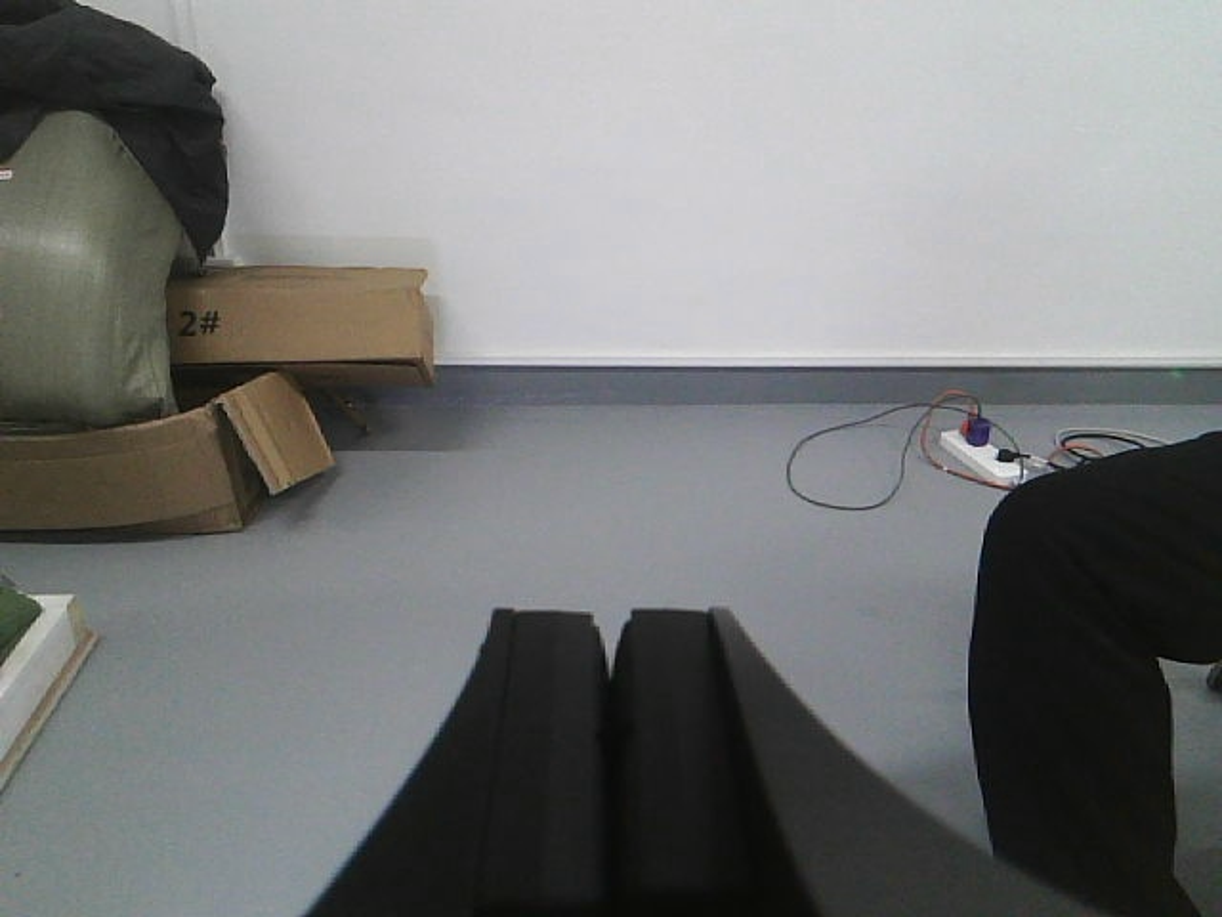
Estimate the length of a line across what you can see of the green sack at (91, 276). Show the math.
Actual span ≈ 56.2 cm
Edges: (91, 117), (91, 426)
Span in the image = 426 - 117 = 309 px
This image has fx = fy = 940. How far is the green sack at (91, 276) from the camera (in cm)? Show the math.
Depth = focal length × actual span / span in the image = 940 × 56.2 / 309 = 171.0 cm
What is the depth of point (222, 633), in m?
1.517
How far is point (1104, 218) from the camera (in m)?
2.108
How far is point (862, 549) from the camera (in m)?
1.770
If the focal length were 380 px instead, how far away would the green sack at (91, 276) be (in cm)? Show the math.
Depth = focal length × actual span / span in the image = 380 × 56.2 / 309 = 69.1 cm
